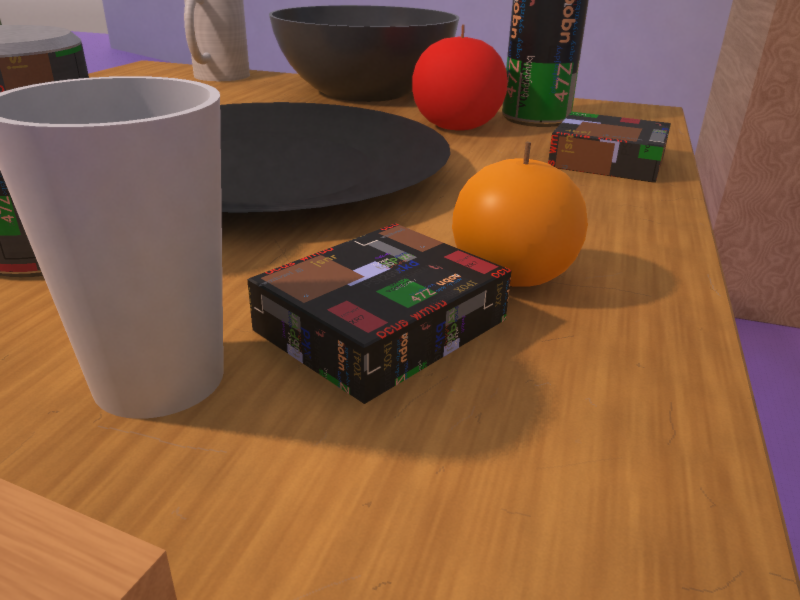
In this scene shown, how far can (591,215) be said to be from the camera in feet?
1.372

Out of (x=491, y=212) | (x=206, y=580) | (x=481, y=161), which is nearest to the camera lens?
(x=206, y=580)

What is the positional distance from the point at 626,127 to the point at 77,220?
0.429 meters

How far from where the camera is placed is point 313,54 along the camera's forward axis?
2.053 feet

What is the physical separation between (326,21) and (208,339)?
620 mm

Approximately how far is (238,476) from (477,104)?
421 mm

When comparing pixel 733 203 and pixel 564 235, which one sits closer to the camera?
pixel 564 235

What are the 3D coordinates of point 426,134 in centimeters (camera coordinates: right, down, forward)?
(2.1, -12.9, 51.0)

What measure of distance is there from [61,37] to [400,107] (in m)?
0.402

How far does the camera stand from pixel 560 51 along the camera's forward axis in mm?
573

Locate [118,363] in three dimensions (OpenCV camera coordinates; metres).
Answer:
(-0.095, 0.022, 0.221)

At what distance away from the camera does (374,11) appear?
766 millimetres

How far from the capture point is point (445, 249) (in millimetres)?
305

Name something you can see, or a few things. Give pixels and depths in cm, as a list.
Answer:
- box (609,146): 47.7 cm
- mug (217,39): 73.6 cm

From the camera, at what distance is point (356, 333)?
0.239m

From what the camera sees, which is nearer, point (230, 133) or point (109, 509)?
point (109, 509)

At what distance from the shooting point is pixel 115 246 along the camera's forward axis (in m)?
0.196

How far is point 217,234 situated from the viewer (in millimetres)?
225
